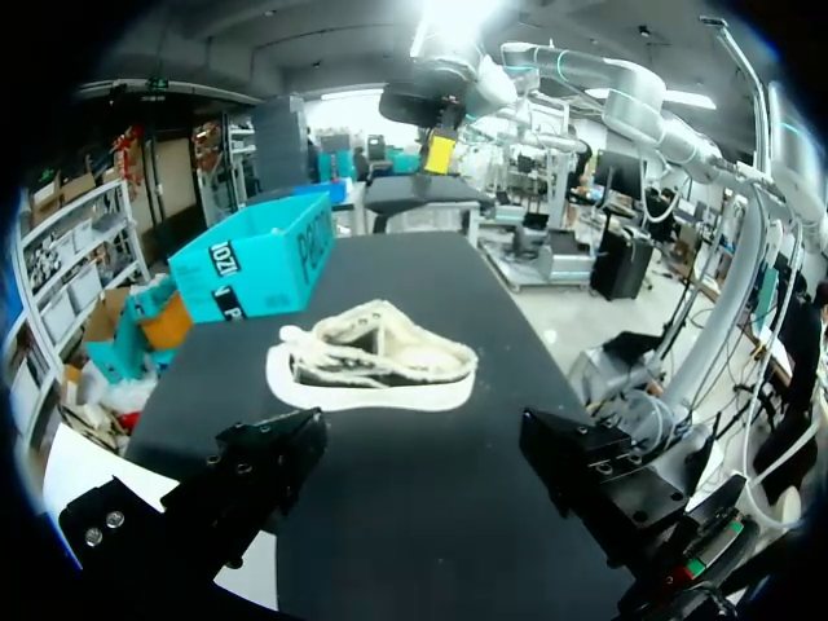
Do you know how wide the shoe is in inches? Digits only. 4.9
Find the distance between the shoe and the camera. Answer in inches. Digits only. 10.5
